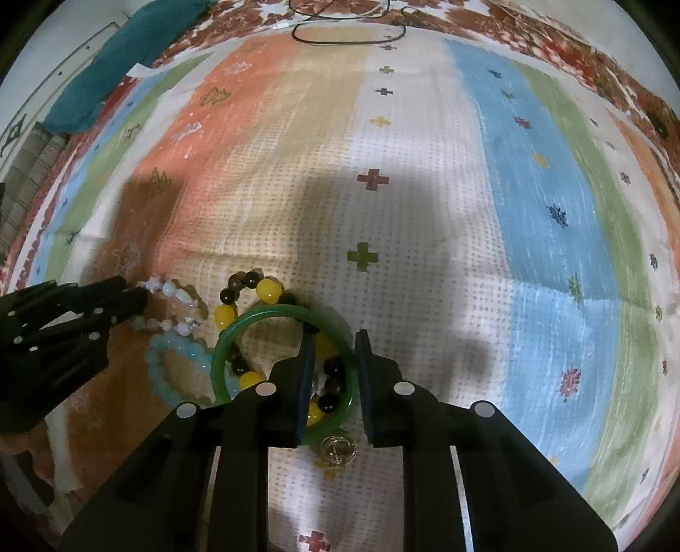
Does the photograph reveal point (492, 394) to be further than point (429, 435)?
Yes

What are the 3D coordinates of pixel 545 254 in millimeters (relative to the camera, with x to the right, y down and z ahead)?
(129, -15, 126)

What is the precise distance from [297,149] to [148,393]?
19.6 centimetres

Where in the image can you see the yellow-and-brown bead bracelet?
[267, 291]

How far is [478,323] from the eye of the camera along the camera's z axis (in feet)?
0.386

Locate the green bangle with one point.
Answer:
[272, 311]

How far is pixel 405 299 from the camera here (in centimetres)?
12.7

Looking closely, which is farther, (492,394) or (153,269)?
(153,269)

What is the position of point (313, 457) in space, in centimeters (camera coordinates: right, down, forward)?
(-1.3, 8.9, 10.7)

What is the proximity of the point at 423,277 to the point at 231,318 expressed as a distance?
0.342ft

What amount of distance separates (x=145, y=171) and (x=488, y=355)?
306mm

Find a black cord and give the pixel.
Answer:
[349, 38]

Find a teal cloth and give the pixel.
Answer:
(119,55)

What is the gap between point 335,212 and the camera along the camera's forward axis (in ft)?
0.489

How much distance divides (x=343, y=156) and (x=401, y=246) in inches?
3.03

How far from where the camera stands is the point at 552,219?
134mm

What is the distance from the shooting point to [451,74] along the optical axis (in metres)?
0.199

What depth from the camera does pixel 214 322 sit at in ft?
0.444

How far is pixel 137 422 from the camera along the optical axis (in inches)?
4.51

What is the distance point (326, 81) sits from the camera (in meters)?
0.201

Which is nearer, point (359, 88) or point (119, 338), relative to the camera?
point (119, 338)
